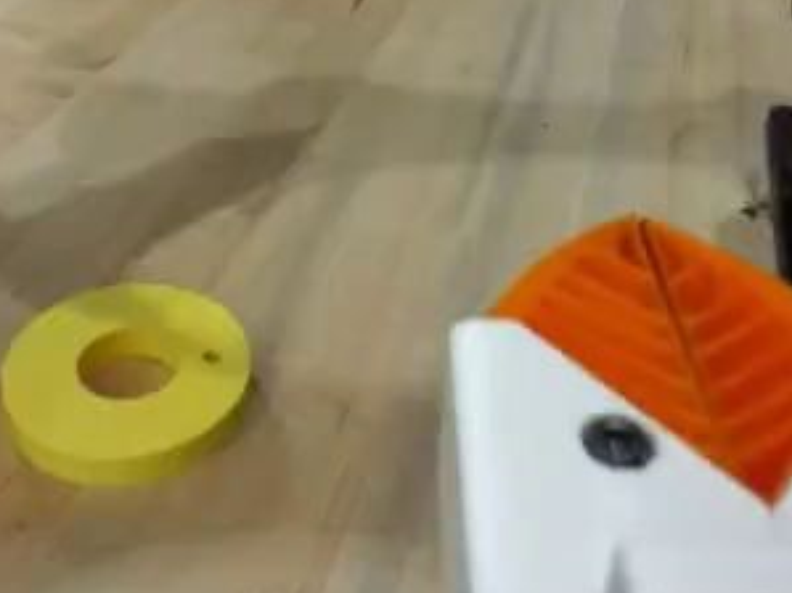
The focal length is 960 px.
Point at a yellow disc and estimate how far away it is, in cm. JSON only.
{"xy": [99, 440], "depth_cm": 32.5}
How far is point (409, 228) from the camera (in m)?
0.461
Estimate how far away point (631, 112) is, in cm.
57.2
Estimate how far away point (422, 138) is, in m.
0.529
